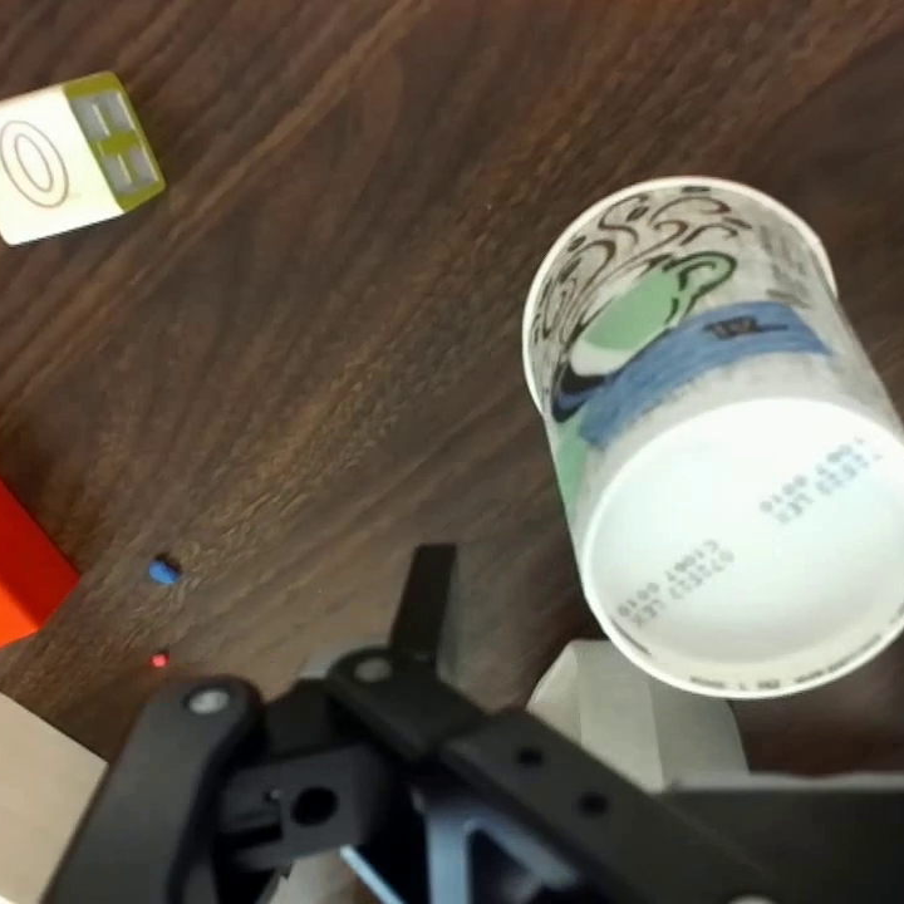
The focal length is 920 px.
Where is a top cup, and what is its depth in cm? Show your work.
Pixel: (746, 487)
Opposite edges: (566, 508), (870, 369)
Apparent size = sqrt((870 - 566)^2 + (508 - 369)^2) = 334 px
Physical size: about 5.9 cm
Distance = focal length * physical size / apparent size = 920 * 5.9 / 334 = 16.3 cm
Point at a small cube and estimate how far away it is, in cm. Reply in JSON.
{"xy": [54, 152], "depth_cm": 21.2}
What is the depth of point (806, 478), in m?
0.150
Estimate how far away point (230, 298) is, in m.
0.259
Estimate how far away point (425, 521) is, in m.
0.292
